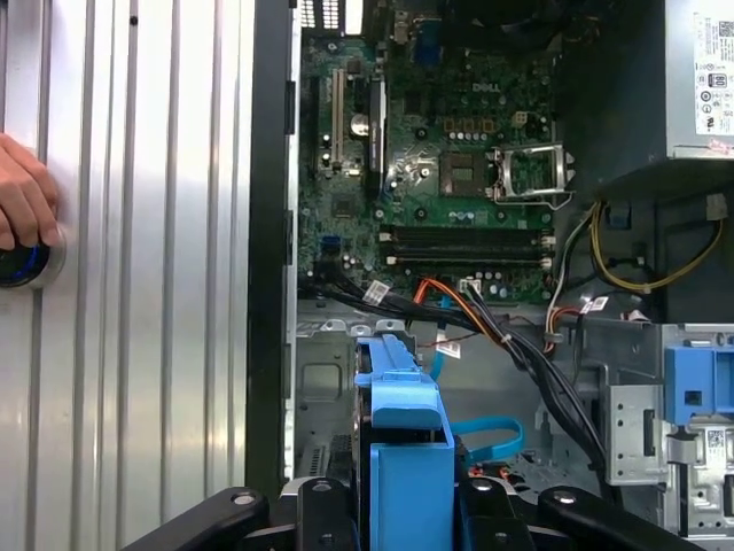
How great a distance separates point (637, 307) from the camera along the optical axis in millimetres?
412

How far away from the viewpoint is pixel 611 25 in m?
0.346

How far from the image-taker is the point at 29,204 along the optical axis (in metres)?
0.377

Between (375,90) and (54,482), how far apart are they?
0.447 metres

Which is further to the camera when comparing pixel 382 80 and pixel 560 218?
pixel 560 218

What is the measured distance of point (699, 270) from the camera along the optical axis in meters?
0.376

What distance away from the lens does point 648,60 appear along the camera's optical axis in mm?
305

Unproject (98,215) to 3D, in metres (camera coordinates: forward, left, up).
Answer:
(0.424, 0.250, 0.061)

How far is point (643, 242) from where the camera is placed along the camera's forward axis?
0.439 meters

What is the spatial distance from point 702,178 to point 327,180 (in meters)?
0.294

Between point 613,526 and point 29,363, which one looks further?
point 29,363

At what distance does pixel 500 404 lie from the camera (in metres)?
0.436

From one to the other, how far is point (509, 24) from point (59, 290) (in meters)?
0.453

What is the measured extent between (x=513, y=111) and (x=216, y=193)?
291mm

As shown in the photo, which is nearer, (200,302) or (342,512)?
(342,512)

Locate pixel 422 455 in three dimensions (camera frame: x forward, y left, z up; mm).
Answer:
(114, -15, -44)

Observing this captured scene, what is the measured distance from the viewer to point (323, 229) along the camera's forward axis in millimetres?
413
